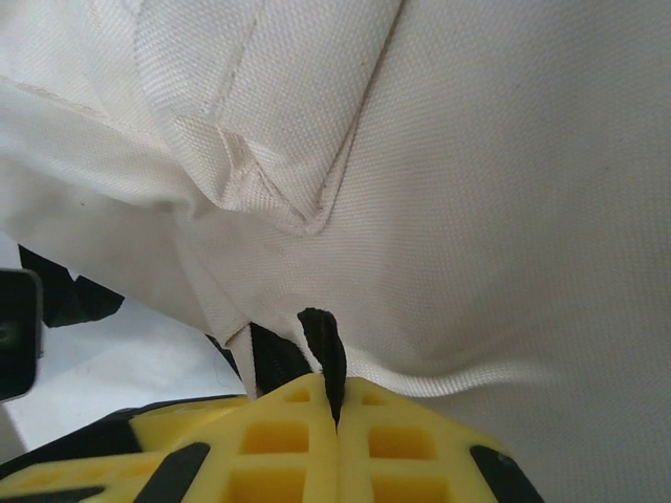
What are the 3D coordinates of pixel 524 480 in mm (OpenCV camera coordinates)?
(26, 32, 56)

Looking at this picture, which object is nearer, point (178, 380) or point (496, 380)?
point (496, 380)

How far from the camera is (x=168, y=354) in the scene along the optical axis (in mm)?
227

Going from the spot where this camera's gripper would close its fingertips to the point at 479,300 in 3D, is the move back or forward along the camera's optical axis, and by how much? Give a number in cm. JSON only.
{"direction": "forward", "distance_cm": 4.2}

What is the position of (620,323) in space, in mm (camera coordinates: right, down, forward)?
(86, 22, 121)

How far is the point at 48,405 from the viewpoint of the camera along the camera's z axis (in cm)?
31.7

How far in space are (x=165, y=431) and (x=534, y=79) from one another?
6.36 inches

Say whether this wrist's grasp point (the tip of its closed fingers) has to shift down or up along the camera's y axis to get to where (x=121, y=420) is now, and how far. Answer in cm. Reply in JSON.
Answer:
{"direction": "down", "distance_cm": 2.7}

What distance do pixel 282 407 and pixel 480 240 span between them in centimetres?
8.5

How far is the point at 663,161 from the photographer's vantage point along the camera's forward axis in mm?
106

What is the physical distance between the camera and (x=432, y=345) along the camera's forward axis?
148mm

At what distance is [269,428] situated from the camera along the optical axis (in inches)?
2.80

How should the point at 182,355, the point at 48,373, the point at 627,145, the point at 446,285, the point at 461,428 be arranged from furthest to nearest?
1. the point at 48,373
2. the point at 182,355
3. the point at 446,285
4. the point at 627,145
5. the point at 461,428

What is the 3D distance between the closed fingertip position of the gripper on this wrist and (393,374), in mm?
70

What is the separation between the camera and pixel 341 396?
7.9cm

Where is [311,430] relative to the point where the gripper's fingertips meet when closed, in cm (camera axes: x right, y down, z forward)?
(-0.5, -0.4, -2.4)

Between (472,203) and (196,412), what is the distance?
0.391 ft

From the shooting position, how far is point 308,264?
0.540ft

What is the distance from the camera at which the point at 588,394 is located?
13.1cm

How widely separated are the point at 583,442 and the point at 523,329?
4.4 centimetres

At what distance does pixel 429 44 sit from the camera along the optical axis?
0.402 ft

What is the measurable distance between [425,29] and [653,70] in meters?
0.060

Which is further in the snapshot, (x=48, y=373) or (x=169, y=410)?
(x=48, y=373)

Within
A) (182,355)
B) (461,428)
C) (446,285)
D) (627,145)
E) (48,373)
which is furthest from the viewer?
(48,373)

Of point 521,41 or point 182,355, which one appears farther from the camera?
point 182,355

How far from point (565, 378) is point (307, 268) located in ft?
0.322

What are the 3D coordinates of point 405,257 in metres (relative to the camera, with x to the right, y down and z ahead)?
(0.026, 0.003, 0.144)
